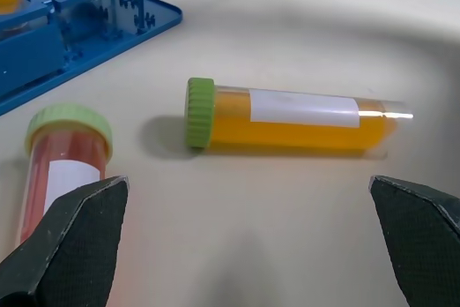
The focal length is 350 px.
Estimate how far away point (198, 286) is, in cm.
12.6
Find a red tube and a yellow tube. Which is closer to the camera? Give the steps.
Red tube: at (59, 176), depth ~ 12.3 cm
Yellow tube: at (287, 119), depth ~ 16.8 cm
Compare the depths: 12.3 < 16.8
Answer: red tube
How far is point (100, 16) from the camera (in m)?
0.256
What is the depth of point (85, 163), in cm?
13.1
